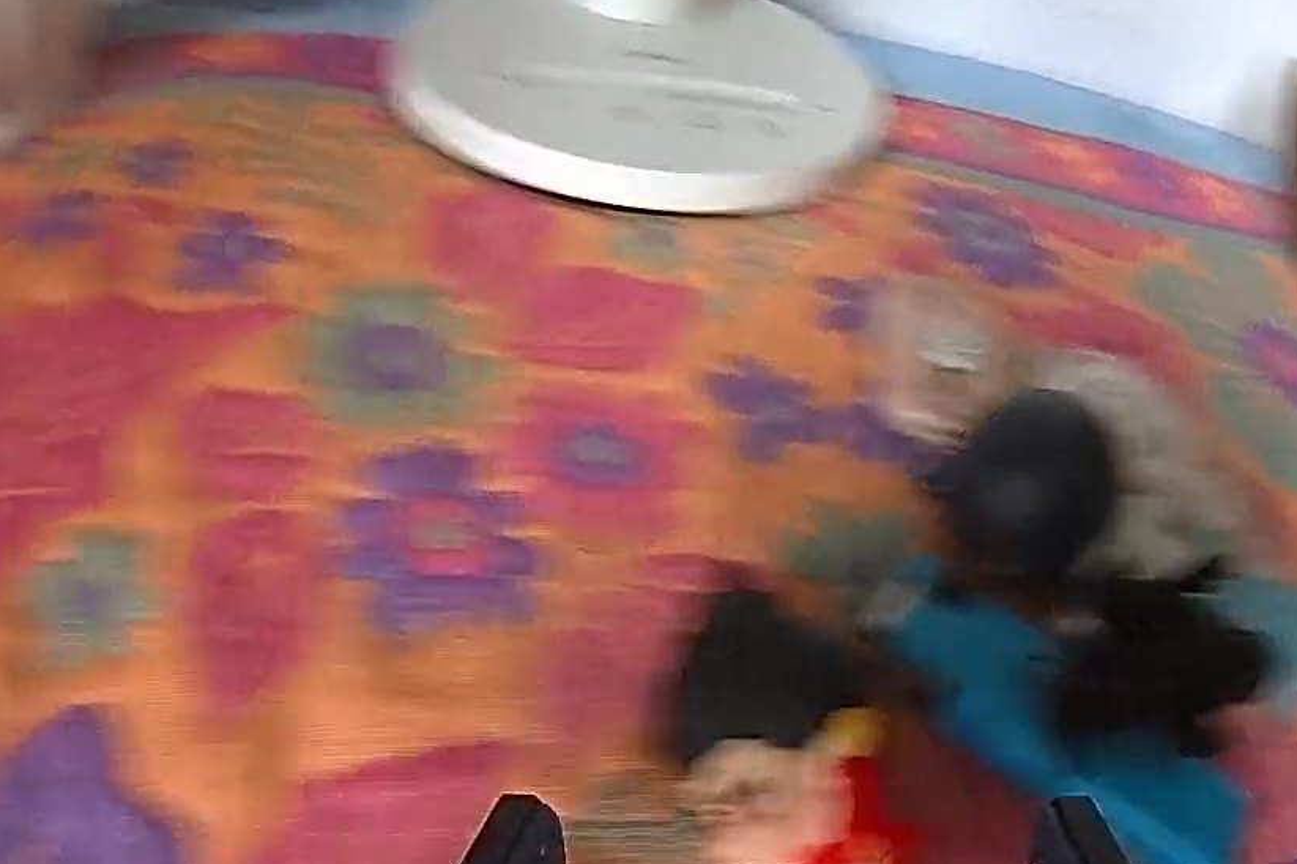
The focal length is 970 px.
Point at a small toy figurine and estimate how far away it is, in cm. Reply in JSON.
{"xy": [771, 732], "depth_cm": 15.3}
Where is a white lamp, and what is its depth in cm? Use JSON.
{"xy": [631, 84], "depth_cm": 25.9}
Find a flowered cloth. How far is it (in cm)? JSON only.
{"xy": [79, 568], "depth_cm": 13.8}
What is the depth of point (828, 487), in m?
0.200
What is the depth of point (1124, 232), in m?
0.316
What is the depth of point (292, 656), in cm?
14.4
